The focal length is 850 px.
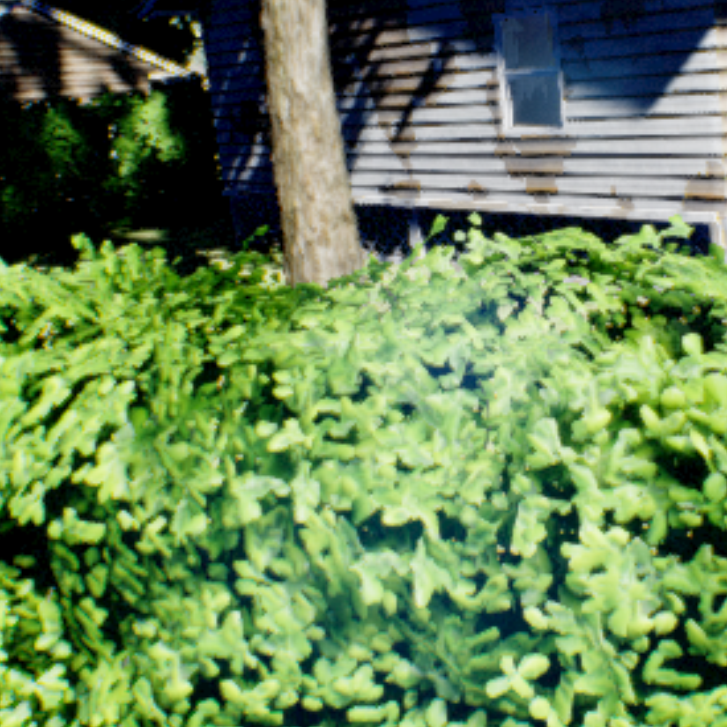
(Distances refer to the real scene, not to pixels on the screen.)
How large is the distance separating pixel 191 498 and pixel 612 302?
1.39 meters

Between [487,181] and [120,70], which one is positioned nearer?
[487,181]

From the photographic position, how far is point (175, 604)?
8.34 ft

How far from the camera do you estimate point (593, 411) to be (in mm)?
1879

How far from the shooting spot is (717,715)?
1.97 meters

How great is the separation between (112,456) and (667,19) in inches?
317

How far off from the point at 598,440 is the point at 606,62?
8.43 m

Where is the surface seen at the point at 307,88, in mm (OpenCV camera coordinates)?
(-518, -2668, 8021)

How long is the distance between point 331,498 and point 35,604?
4.13 ft

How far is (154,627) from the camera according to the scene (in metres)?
2.41

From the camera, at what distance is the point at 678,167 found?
29.1ft

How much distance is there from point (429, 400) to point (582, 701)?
905 mm

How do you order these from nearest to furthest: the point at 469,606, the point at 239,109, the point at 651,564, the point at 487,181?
the point at 651,564 < the point at 469,606 < the point at 487,181 < the point at 239,109

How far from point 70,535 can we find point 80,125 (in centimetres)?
1778

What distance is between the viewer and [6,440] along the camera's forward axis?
264cm

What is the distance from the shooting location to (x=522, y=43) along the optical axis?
2044 centimetres

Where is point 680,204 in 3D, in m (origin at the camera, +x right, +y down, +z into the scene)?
(3.60, -1.79, 9.00)

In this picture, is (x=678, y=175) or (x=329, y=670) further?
(x=678, y=175)

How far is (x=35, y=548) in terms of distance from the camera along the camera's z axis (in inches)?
135

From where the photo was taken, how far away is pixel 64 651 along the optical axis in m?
3.00

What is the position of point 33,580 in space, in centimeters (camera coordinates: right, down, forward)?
(-96, 61, 298)

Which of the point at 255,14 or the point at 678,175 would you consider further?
the point at 255,14

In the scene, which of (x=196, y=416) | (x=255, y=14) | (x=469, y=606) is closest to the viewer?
(x=469, y=606)
